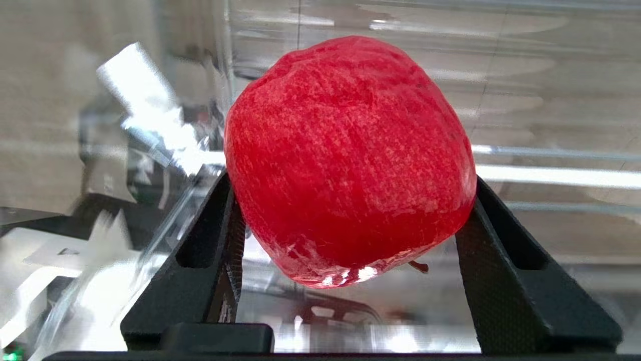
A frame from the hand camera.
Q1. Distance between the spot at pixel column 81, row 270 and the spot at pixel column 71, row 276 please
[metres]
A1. 0.011 m

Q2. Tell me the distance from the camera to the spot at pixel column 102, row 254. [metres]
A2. 0.405 m

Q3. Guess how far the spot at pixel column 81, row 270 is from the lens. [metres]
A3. 0.378 m

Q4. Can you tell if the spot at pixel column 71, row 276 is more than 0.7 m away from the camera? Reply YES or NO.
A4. NO

